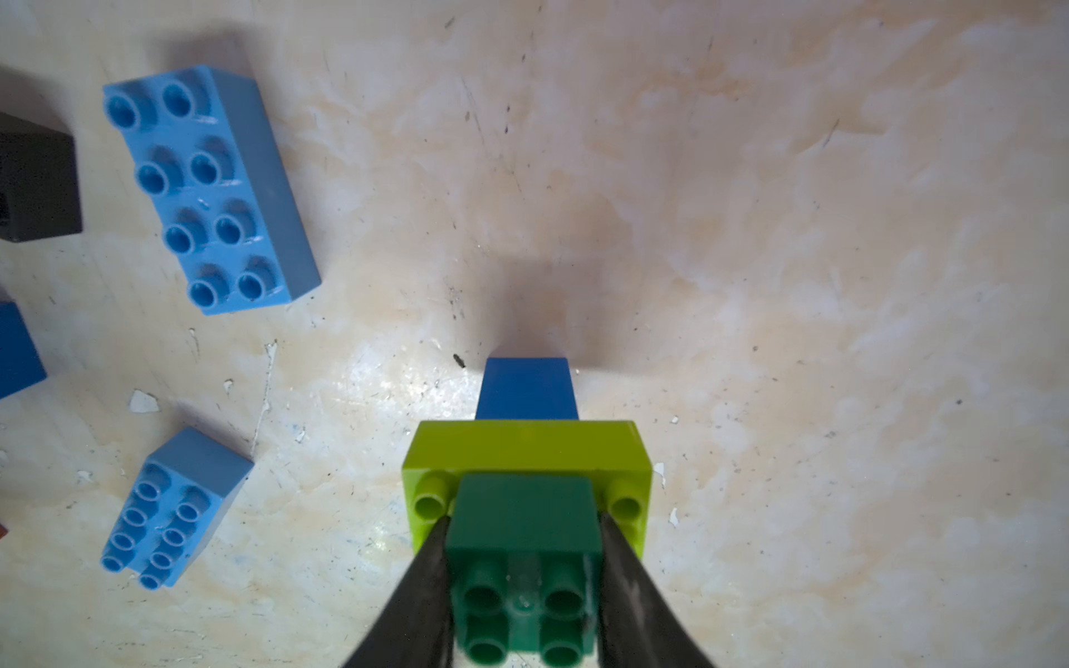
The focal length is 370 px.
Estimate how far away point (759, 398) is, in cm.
15.3
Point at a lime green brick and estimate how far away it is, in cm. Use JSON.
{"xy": [526, 448], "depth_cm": 8.9}
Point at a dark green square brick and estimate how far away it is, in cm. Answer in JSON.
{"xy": [524, 569], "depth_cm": 7.1}
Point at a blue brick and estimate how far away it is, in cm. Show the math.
Pixel: (528, 387)
Edges: (481, 388), (573, 388)
Apparent size = 573 - 481 = 92 px
True size ~ 3.2 cm
Distance from the camera = focal length * true size / apparent size = 370 * 3.2 / 92 = 12.9 cm
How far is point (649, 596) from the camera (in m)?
0.068
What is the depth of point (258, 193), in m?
0.113
